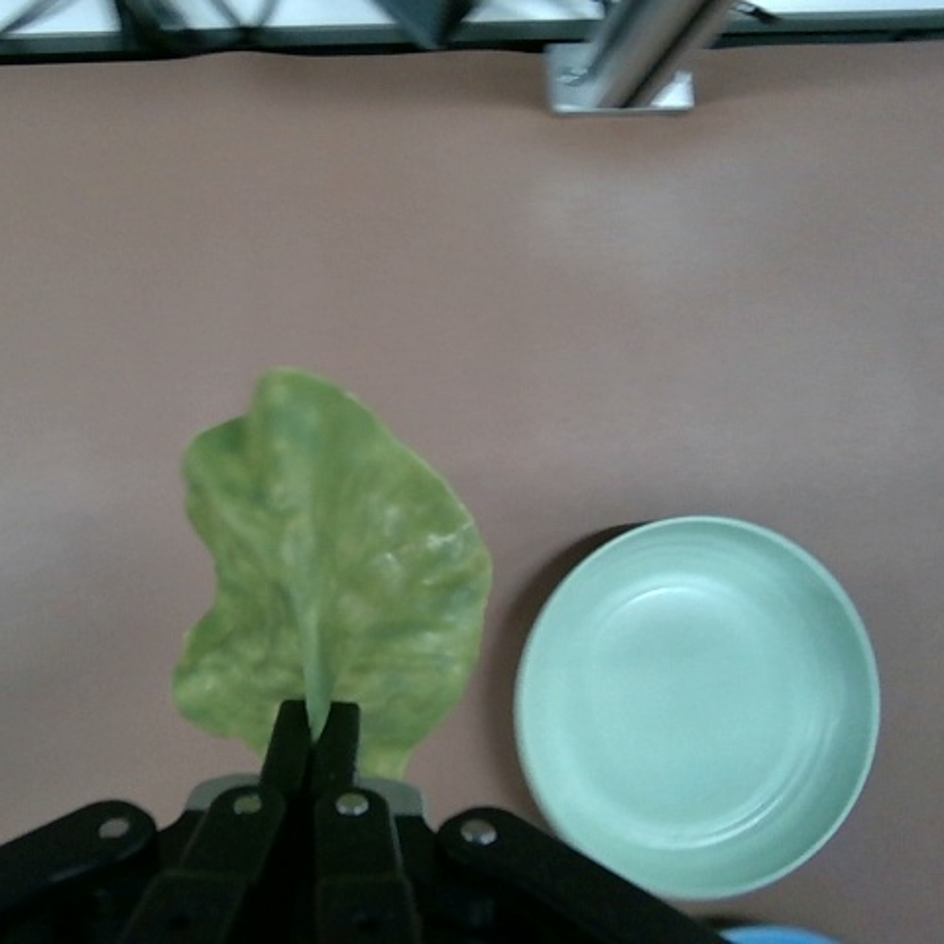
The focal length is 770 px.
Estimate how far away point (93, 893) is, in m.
0.10
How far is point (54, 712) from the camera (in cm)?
39.0
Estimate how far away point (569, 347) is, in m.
0.42
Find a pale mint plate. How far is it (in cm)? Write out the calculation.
Pixel: (699, 707)
Edges: (541, 612), (855, 795)
Size in pixels = √((855 - 541)² + (795 - 612)²) = 363 px
Real size ≈ 19.5 cm
Depth = focal length × real size / size in pixels = 770 × 19.5 / 363 = 41.4 cm
